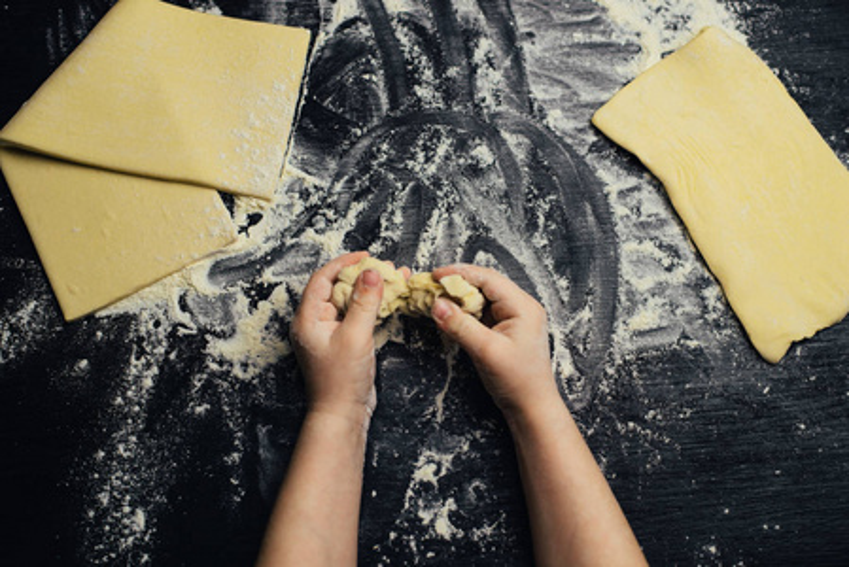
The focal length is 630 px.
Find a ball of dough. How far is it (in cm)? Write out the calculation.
Pixel: (409, 290)
Endpoints: (335, 284), (485, 299)
Apparent size = sqrt((485 - 335)^2 + (299 - 284)^2) = 151 px
Actual size ≈ 10.5 cm
Distance = focal length * actual size / apparent size = 630 * 10.5 / 151 = 43.8 cm
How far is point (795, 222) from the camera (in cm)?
48.8
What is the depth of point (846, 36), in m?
0.54
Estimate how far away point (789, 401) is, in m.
0.48
